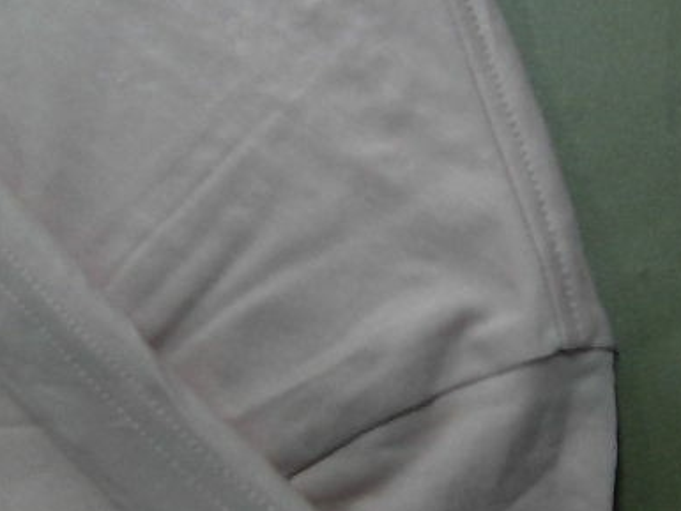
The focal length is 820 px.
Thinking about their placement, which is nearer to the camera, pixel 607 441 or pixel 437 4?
pixel 607 441

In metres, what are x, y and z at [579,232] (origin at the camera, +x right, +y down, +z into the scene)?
(0.048, -0.005, 0.163)

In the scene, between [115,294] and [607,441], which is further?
[115,294]

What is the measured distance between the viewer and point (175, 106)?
184mm

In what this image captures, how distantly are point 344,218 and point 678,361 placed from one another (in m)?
0.073

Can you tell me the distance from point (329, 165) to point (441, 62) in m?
0.032

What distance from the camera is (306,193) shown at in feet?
0.570

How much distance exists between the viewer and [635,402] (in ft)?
0.515

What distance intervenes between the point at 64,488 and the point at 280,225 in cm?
7.0

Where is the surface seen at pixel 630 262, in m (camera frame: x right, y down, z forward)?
(0.059, 0.001, 0.162)

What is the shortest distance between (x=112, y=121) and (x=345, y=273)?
0.210 ft

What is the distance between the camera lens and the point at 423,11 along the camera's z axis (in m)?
0.175

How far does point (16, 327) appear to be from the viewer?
0.179 m

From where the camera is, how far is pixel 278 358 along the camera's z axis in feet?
0.554

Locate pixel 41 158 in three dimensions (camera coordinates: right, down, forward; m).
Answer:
(-0.067, -0.022, 0.189)

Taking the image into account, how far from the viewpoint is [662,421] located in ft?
0.509

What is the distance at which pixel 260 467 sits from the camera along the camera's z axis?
16.1cm

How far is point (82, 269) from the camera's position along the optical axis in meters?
0.182

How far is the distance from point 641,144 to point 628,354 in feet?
0.142

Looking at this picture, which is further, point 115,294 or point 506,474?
point 115,294

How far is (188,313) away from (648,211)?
0.098m
